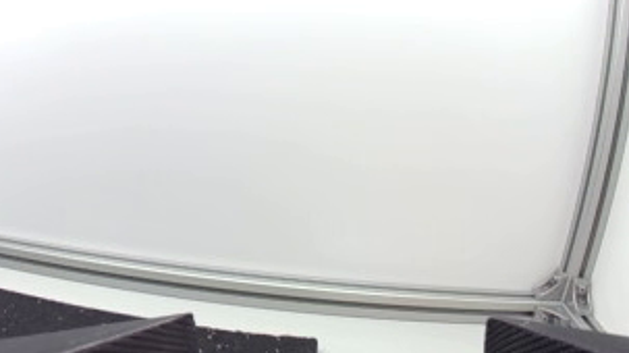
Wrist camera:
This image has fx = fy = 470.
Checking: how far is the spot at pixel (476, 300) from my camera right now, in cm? 62.3cm
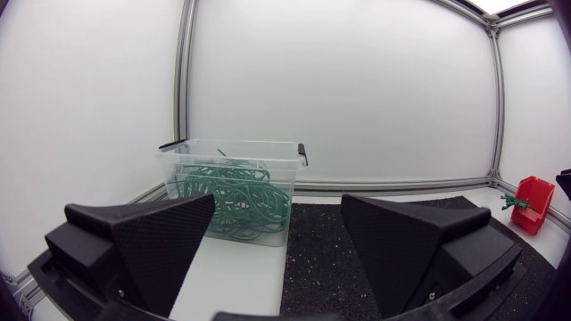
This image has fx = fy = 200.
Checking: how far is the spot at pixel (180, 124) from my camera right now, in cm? 60.3cm
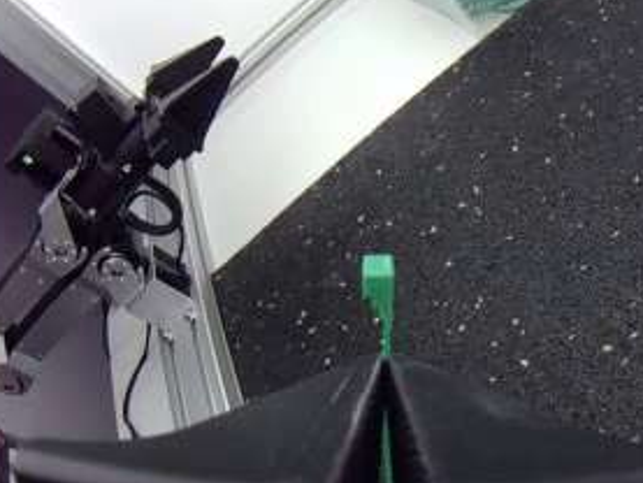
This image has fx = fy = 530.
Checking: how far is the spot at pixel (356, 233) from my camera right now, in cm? 50.5cm
